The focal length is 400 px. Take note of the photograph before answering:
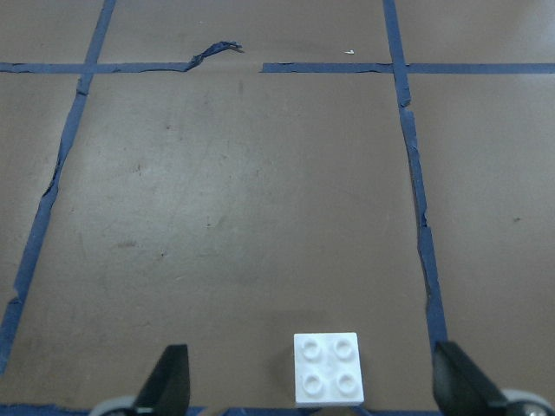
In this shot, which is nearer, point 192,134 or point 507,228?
point 507,228

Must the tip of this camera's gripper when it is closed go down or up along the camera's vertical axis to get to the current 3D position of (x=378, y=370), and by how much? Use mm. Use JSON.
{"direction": "down", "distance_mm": 29}

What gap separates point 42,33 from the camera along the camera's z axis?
0.333m

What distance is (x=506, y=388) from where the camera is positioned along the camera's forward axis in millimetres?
210

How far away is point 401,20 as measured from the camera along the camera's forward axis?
1.083 feet

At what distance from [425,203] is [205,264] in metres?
0.144

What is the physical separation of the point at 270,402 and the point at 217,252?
0.089 metres

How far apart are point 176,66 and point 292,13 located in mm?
108

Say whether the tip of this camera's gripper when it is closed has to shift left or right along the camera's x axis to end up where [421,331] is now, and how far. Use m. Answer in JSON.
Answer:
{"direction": "right", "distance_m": 0.067}

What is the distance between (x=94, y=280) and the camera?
23.9 cm

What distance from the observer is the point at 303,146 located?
0.278 meters

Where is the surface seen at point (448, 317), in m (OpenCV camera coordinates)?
(0.096, 0.061, 0.226)

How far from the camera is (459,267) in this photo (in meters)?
0.239

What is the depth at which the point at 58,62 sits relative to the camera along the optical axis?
318 mm

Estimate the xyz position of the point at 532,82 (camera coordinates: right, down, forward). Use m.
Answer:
(0.189, -0.094, 0.298)

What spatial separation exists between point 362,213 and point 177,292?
0.404ft

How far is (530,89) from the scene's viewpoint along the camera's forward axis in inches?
11.62

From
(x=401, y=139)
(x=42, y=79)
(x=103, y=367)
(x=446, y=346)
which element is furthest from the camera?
(x=42, y=79)

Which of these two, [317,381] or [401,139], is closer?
[317,381]

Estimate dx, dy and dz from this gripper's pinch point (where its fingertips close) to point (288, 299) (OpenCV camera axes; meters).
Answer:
(-0.007, -0.006, 0.072)

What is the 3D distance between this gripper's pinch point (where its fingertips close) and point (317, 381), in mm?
40

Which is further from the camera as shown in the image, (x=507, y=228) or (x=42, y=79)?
(x=42, y=79)

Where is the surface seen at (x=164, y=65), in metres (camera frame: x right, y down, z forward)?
(-0.089, -0.112, 0.313)

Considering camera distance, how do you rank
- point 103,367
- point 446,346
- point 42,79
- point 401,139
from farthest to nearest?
point 42,79 → point 401,139 → point 103,367 → point 446,346

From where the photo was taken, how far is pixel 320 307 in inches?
9.06

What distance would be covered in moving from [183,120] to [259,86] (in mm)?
62

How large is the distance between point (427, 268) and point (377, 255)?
0.097 feet
